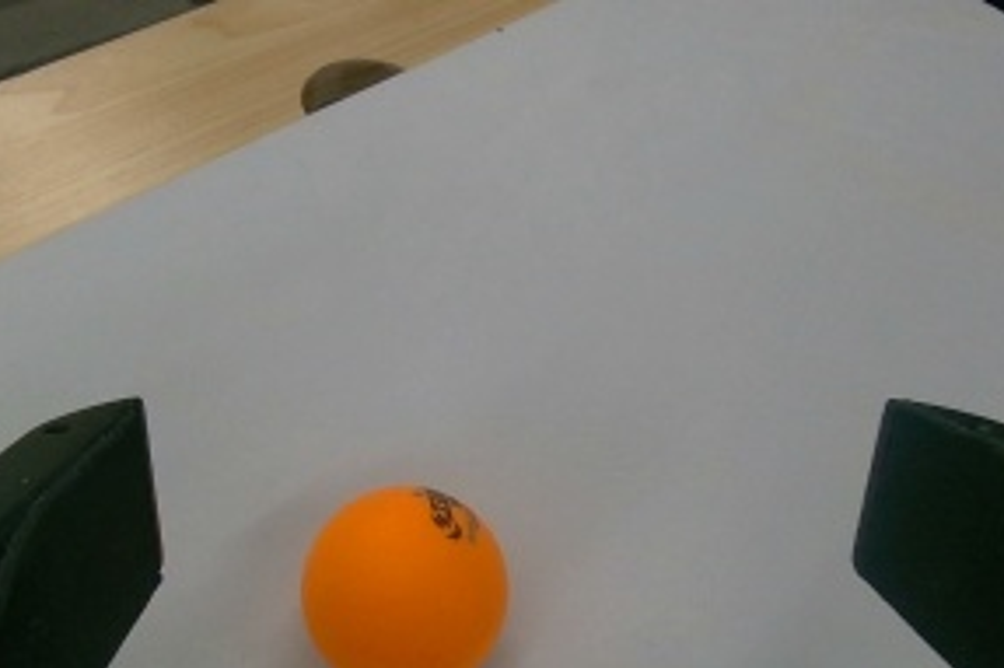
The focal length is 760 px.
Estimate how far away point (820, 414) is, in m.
0.207
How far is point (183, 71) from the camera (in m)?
0.294
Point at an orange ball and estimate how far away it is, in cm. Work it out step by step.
Location: (404, 568)
Opposite edges: (333, 520), (479, 666)
Size in the image = √((479 − 333)² + (666 − 520)²) = 206 px
Physical size ≈ 3.9 cm
Depth = focal length × physical size / size in the image = 760 × 3.9 / 206 = 14.4 cm
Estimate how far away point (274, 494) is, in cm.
18.2
